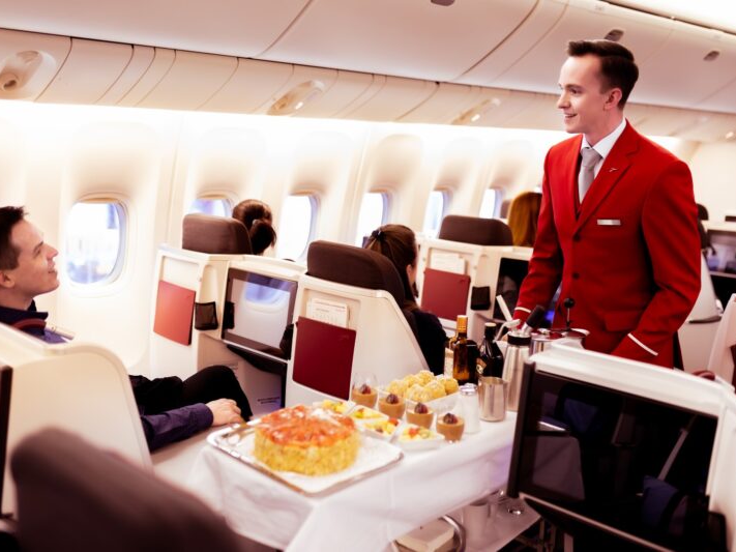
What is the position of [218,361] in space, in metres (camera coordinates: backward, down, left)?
(-4.34, 0.50, 0.86)

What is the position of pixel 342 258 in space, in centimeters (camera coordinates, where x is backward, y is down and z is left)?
(-331, -8, 11)

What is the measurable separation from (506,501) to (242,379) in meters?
1.72

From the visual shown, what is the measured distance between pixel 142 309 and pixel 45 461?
5.23m

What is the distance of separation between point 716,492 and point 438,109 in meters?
5.48

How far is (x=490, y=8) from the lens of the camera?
4.59 metres

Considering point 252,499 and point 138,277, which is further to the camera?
point 138,277

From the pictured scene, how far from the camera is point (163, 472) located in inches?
103

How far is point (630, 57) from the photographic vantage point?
287cm

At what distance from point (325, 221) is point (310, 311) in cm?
471

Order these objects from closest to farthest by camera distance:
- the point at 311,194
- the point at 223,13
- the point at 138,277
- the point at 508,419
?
the point at 508,419
the point at 223,13
the point at 138,277
the point at 311,194

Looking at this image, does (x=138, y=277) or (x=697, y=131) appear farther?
(x=697, y=131)

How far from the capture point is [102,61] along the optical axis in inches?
162

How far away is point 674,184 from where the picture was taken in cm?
276

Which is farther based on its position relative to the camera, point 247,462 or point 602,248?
point 602,248

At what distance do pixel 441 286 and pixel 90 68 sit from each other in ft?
8.83

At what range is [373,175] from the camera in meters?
8.38

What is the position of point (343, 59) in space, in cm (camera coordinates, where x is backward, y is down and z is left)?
(-499, -144, 17)

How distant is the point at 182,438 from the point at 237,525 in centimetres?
85

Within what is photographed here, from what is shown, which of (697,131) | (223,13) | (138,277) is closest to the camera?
(223,13)

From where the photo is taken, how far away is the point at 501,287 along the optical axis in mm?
5212

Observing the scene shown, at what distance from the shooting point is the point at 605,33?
549 centimetres

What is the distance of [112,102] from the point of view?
4.66 m
